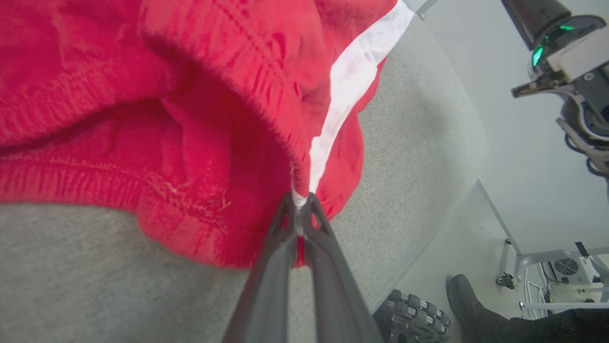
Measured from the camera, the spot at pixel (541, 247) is 108 centimeters away.
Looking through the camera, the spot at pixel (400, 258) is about 18 centimeters away.
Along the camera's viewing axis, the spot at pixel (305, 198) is 9 centimeters out.
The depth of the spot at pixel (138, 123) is 9 centimeters.
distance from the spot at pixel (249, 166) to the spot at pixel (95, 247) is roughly 6 centimeters
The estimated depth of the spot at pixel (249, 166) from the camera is 11 centimeters.
